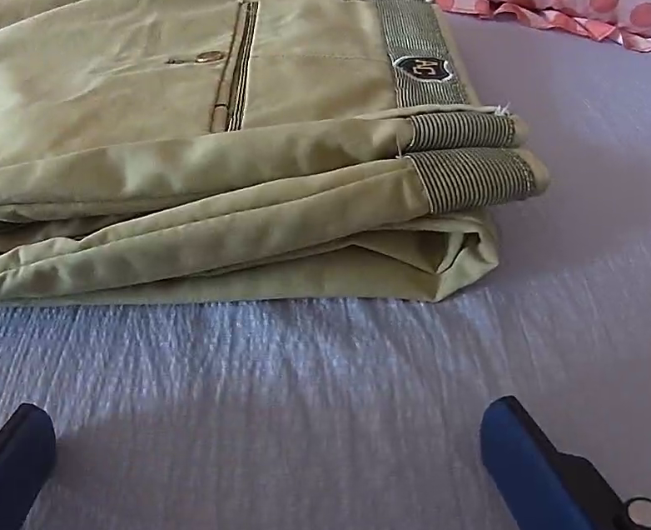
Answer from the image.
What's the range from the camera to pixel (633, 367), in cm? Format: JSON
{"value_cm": 13.1}
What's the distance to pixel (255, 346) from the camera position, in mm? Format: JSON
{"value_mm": 128}
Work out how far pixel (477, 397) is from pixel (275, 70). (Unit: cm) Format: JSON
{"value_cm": 14.1}
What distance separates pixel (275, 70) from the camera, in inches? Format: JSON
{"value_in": 7.5}
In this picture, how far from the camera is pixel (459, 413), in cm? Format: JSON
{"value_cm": 11.9}
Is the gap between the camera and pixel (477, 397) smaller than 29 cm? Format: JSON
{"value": true}
